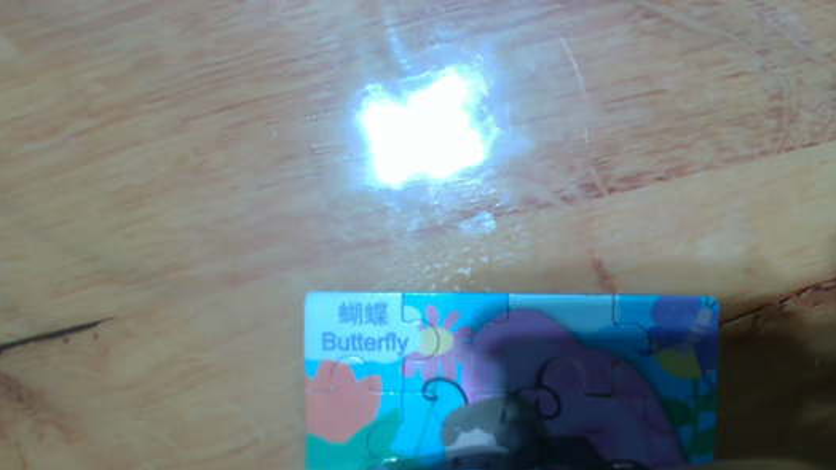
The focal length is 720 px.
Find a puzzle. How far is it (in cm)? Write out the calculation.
Pixel: (452, 375)
Endpoints: (307, 412), (713, 412)
Apparent span = 713 - 307 = 406 px
True span ≈ 12.1 cm
Depth = focal length * true span / apparent span = 720 * 12.1 / 406 = 21.5 cm
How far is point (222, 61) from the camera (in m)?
0.211
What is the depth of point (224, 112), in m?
0.213
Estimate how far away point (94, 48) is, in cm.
21.2
